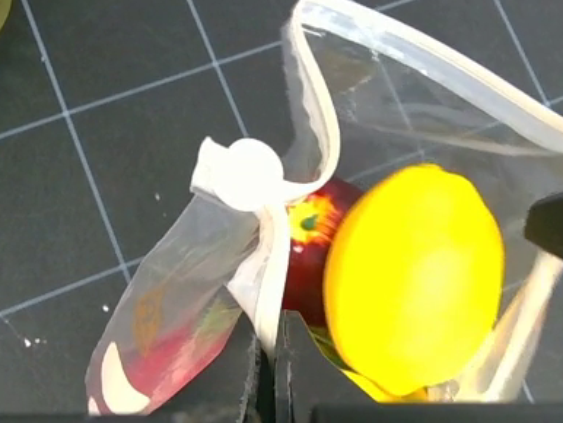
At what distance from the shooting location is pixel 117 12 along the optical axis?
0.398 metres

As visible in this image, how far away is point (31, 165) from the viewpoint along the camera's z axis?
1.206 ft

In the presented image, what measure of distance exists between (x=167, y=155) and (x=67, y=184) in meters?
0.065

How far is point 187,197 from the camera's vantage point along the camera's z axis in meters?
0.373

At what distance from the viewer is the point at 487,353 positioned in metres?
0.205

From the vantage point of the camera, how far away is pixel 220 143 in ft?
1.259

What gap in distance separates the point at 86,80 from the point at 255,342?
31.8cm

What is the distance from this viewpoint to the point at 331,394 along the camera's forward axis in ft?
0.285

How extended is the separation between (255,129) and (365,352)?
0.738 ft

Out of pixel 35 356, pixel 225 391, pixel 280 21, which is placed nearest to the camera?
pixel 225 391

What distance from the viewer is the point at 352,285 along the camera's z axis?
0.658ft

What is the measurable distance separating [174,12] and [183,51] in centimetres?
3.0

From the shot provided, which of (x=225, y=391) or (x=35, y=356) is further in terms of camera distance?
(x=35, y=356)

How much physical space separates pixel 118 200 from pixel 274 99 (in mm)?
124

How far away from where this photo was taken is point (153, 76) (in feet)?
1.280

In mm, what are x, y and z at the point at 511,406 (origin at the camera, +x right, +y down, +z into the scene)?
(14, 12, 35)

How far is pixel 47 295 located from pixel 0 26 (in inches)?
7.11

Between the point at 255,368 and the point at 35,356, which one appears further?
the point at 35,356

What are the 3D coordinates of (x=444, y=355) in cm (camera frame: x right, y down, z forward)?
(5.6, 4.9, 19.3)

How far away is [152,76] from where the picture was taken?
1.279 feet

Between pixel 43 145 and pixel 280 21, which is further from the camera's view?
pixel 280 21

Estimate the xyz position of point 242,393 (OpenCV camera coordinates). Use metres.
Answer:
(-0.006, 0.028, 0.087)

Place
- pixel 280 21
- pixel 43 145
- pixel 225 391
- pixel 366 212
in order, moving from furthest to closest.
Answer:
pixel 280 21, pixel 43 145, pixel 366 212, pixel 225 391
